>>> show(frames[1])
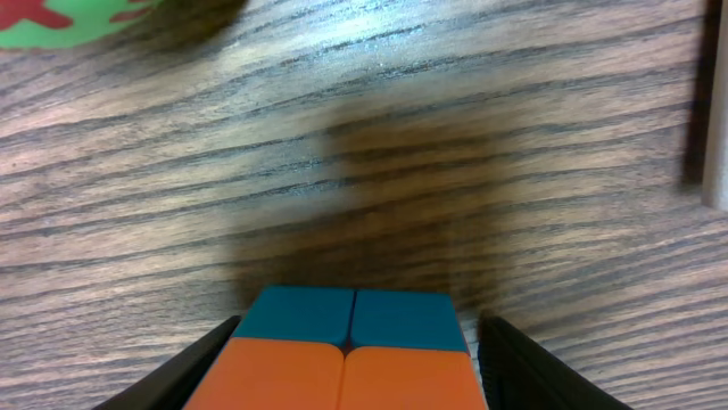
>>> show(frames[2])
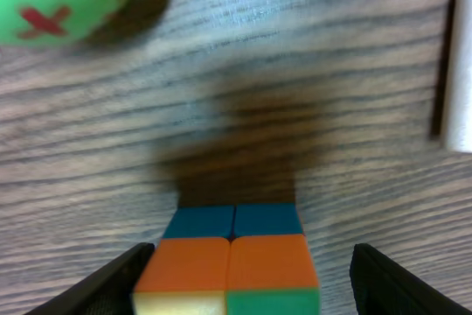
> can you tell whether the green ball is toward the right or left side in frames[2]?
left
